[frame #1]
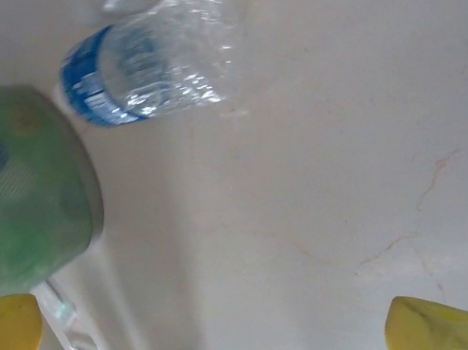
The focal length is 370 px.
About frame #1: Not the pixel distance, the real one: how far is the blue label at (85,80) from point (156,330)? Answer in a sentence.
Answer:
The distance of the blue label at (85,80) from point (156,330) is about 0.317 m.
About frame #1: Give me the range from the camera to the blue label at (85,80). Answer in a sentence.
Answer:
Looking through the camera, the blue label at (85,80) is about 0.228 m away.
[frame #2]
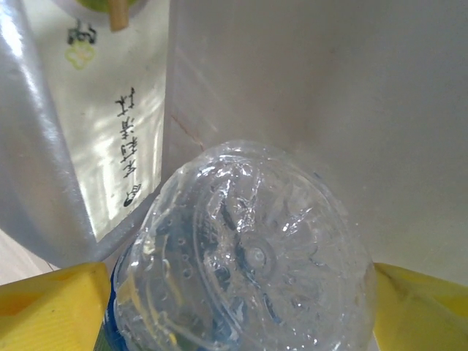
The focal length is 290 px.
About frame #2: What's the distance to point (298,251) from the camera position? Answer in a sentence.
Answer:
From where the picture was taken, point (298,251) is about 0.090 m away.
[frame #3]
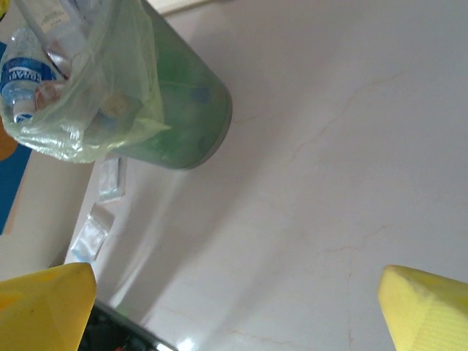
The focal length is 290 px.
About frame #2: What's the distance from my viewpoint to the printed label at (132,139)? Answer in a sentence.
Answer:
The printed label at (132,139) sits 0.074 m from the camera.
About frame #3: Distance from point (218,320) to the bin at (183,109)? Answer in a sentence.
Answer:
From the bin at (183,109) to point (218,320) it is 0.334 m.
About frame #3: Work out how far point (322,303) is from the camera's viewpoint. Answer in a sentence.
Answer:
The depth of point (322,303) is 0.380 m.
